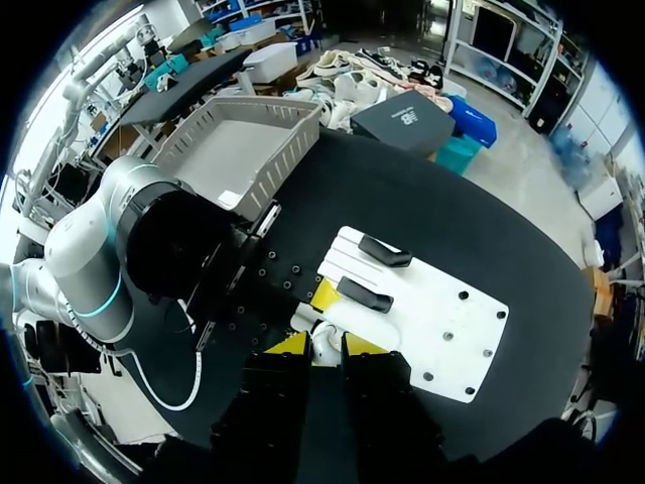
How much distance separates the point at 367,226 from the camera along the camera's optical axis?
0.308m

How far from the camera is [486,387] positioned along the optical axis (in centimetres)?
20.7

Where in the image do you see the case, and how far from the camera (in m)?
[304,321], 0.270 m

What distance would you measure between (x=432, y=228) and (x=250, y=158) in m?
0.364

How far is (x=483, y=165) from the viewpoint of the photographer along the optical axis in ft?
3.884

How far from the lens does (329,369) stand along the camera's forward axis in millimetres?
254

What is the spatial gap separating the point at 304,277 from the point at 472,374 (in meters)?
0.283

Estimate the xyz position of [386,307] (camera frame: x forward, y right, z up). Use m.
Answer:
(0.227, 0.067, -0.060)

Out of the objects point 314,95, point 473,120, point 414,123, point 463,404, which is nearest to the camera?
point 463,404

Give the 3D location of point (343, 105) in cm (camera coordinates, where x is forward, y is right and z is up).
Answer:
(66.4, 6.2, 56.1)

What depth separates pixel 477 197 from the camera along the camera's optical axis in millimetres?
302

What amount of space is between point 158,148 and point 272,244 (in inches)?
95.49

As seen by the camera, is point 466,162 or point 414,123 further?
point 466,162

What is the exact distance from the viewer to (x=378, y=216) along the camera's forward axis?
1.019 ft

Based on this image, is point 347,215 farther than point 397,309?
Yes

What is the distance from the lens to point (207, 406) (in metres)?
0.246

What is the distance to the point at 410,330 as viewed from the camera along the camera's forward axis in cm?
24.9

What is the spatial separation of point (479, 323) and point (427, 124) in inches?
23.21
